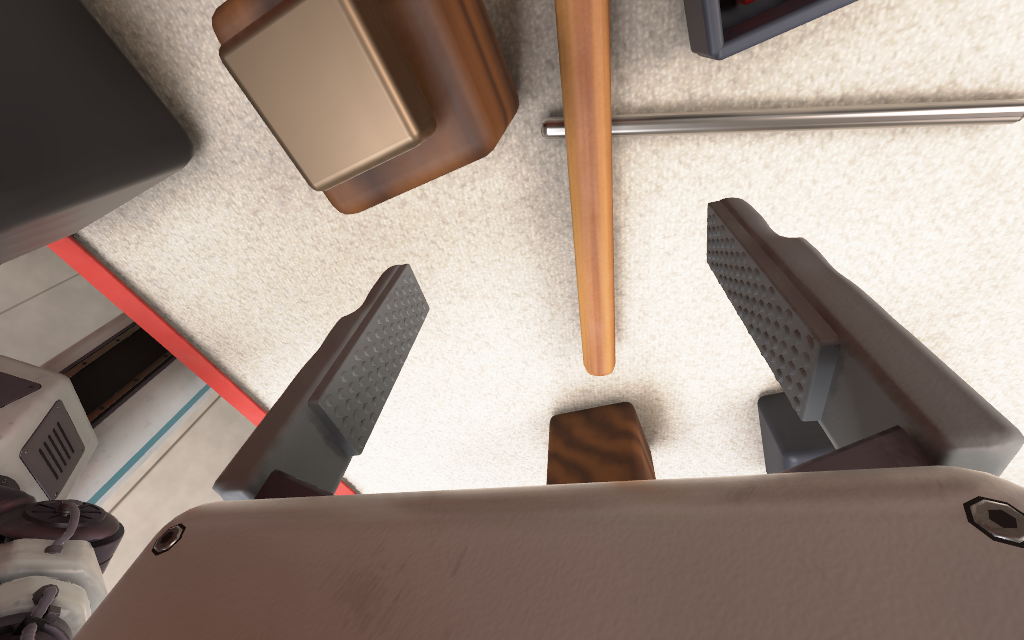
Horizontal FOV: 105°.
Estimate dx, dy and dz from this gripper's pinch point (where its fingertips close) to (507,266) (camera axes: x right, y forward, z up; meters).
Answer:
(-0.018, 0.219, 0.028)

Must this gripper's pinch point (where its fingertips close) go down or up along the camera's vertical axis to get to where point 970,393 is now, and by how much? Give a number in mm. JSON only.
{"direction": "down", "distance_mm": 31}

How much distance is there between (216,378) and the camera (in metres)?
0.496

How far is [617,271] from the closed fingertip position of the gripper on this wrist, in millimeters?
225

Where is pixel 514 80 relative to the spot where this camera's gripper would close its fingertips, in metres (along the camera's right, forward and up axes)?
(-0.012, 0.131, 0.146)

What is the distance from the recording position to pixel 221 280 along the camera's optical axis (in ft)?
1.357

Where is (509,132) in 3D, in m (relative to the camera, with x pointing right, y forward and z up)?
(-0.002, 0.296, 0.140)

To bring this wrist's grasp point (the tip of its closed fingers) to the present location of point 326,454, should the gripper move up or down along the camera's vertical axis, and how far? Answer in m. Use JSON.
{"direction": "down", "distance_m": 0.055}

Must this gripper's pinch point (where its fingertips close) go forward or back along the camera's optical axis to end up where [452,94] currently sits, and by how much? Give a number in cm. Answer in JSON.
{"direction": "forward", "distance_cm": 2.9}

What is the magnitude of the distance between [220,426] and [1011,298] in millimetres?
1925

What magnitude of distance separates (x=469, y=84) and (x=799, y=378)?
16.8 cm

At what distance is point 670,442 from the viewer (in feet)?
1.578

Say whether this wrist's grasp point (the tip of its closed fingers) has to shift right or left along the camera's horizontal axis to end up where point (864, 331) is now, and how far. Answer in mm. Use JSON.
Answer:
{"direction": "right", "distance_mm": 47}

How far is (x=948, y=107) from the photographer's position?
0.246m

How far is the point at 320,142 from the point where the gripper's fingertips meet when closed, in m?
0.108

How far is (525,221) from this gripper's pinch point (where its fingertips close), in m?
0.202

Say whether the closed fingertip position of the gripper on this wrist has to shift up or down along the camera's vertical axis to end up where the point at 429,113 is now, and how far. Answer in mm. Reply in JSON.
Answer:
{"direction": "up", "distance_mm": 68}

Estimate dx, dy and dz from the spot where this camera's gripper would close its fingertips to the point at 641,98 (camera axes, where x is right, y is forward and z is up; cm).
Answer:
(7.5, 12.9, 13.2)

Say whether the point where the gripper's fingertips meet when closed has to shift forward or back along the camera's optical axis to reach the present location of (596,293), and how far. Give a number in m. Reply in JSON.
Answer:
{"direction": "forward", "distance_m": 0.175}

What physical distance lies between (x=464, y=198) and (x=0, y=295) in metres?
1.508
